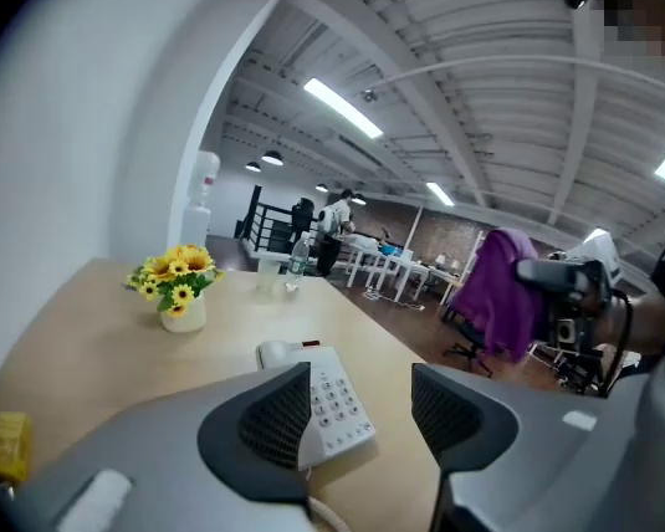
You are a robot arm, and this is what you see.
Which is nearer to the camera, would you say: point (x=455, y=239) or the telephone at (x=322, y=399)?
the telephone at (x=322, y=399)
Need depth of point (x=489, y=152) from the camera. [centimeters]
205.4 cm
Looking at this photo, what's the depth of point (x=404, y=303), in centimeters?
349.6 cm
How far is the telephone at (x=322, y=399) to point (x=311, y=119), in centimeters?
451.2 cm
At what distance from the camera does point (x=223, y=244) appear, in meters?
3.665 m
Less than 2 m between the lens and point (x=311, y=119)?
no
